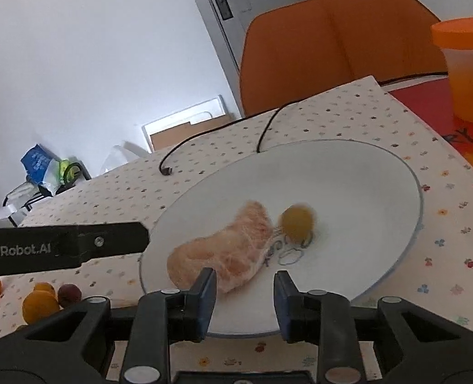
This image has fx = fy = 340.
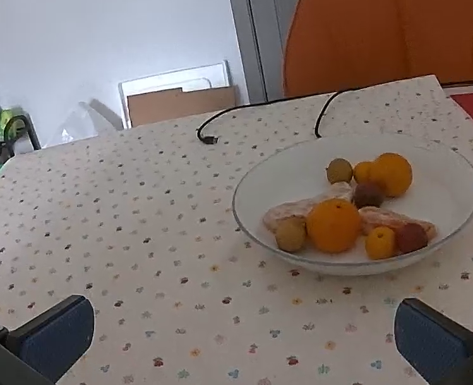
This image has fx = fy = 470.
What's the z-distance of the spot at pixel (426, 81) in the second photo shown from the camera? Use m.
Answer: roughly 0.647 m
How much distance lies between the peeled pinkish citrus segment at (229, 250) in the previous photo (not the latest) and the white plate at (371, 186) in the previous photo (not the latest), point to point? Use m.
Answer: roughly 0.118 m
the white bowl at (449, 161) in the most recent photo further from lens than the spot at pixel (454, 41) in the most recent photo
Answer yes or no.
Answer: no
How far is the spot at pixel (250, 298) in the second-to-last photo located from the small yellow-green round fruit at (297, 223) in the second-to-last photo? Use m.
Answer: roughly 0.065 m
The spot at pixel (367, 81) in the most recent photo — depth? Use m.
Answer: roughly 0.823 m
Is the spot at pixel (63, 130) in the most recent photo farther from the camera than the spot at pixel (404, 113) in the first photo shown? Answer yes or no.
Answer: yes
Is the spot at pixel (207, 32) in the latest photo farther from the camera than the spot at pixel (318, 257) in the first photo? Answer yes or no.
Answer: yes
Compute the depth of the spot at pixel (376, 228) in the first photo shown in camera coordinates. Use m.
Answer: roughly 0.219 m
